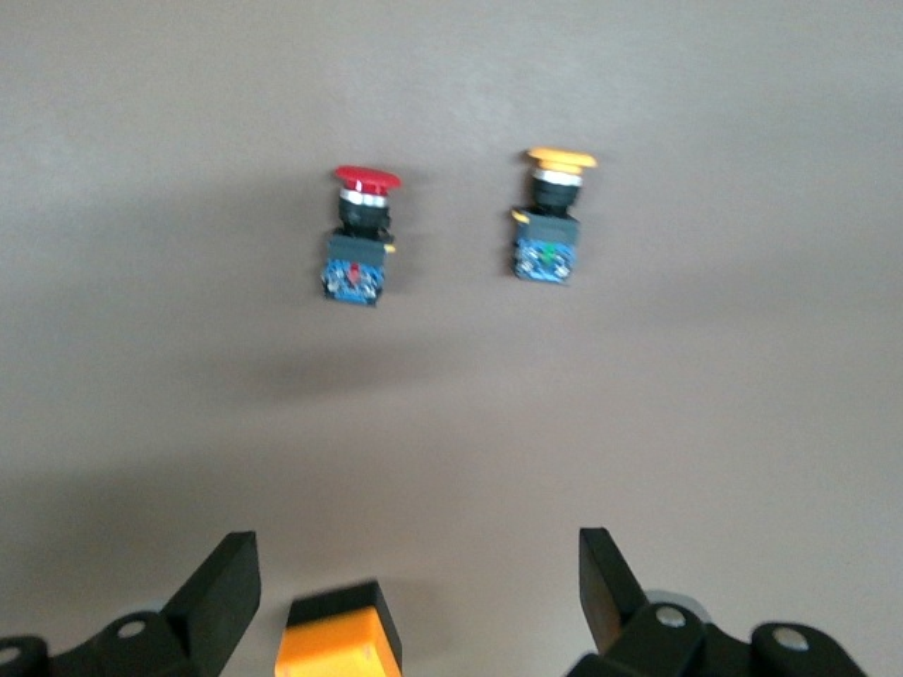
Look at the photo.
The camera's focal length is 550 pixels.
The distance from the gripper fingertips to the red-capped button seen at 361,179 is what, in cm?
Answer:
20.8
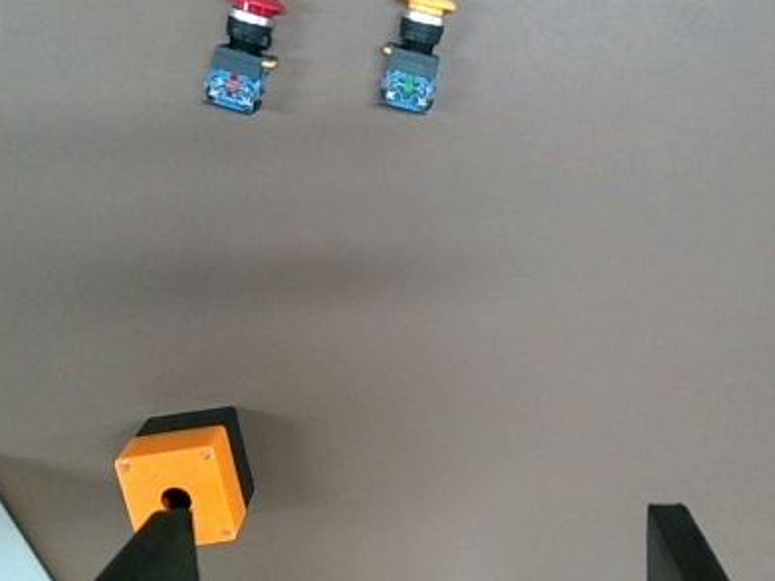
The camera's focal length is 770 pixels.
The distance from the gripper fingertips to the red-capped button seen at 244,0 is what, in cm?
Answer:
41.8
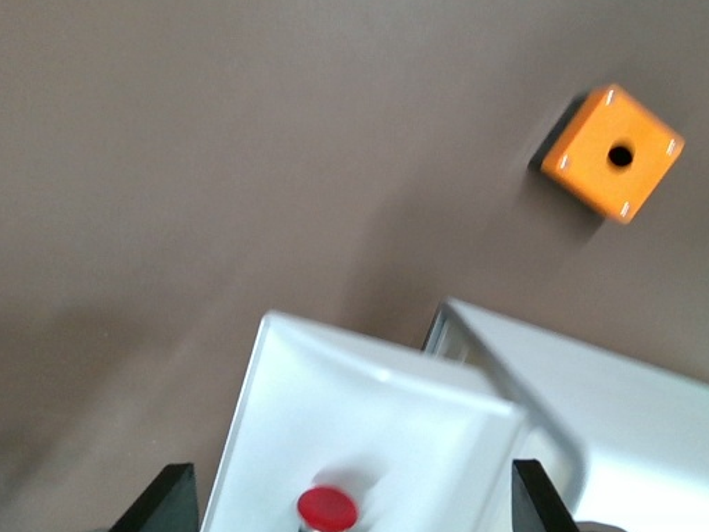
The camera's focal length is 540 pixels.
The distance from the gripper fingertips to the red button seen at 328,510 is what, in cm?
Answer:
18.2
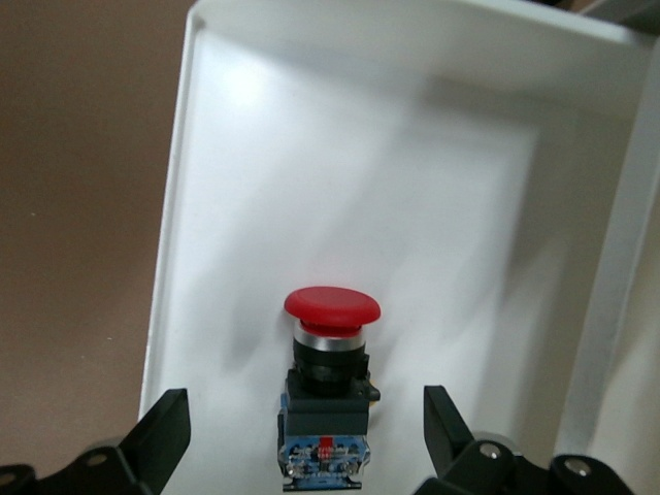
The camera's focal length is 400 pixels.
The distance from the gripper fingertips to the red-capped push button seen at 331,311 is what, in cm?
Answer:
4.1
